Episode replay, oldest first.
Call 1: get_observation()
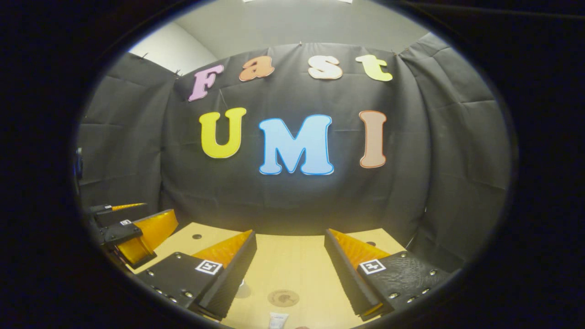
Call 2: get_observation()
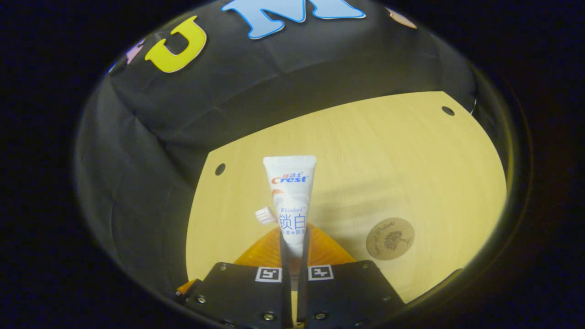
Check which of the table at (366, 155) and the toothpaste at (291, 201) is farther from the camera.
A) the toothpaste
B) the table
B

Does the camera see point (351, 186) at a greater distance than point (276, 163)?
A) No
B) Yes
B

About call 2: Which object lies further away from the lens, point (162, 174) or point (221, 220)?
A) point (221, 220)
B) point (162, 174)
B

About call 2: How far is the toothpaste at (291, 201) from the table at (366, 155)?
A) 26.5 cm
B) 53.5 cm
A

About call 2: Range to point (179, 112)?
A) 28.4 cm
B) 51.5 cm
B

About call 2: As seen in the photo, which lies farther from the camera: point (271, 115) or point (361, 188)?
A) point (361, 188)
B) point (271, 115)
B

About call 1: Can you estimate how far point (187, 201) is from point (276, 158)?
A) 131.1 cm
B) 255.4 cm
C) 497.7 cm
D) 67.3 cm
D

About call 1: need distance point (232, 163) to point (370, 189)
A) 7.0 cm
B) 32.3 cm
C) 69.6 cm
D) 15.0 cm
C

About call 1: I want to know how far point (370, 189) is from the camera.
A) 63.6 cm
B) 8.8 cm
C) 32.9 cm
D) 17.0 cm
A

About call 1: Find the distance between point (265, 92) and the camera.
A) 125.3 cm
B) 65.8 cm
B

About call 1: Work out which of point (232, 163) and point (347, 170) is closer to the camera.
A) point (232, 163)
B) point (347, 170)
B

